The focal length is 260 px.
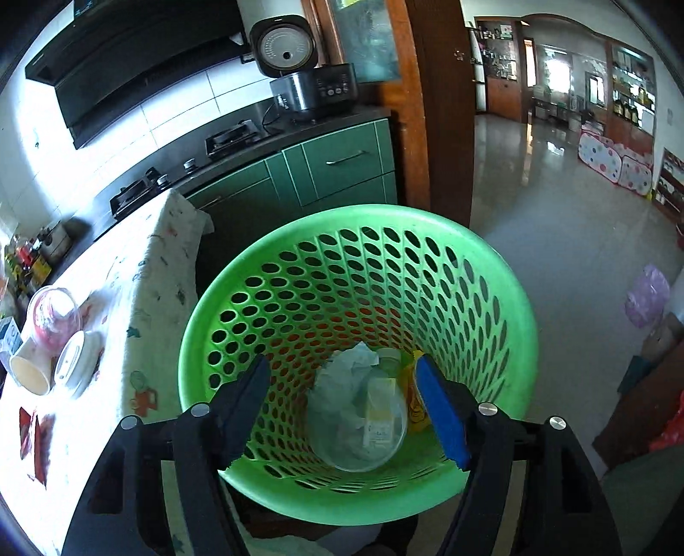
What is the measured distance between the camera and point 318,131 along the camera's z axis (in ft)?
2.27

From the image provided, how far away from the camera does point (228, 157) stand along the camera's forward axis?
2.150ft

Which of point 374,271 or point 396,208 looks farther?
point 374,271

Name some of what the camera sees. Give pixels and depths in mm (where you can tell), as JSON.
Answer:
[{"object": "green basket", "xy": [492, 274], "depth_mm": 180}, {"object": "yellow wrapper", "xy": [417, 406]}, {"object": "red wrapper", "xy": [32, 432]}, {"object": "rice cooker", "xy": [299, 73], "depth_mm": 597}, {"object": "clear plastic cup", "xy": [357, 428]}]

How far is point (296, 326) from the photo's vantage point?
318 mm

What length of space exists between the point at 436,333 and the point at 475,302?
9.7 centimetres

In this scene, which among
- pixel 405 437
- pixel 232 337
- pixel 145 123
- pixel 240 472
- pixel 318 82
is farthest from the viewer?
pixel 145 123

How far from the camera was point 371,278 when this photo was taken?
0.31m

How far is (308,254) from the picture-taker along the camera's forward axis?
0.28 m

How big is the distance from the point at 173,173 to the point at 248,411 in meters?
1.00

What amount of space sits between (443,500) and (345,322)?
0.912ft

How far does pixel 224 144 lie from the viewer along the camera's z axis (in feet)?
2.52

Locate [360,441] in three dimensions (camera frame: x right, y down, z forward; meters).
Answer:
(0.023, 0.180, 0.280)

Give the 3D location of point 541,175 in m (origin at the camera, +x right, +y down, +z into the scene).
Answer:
(1.846, -1.063, 1.728)

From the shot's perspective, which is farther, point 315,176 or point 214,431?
point 315,176

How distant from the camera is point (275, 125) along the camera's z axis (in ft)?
2.78

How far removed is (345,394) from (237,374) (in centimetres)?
14.9

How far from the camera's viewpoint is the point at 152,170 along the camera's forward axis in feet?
2.50
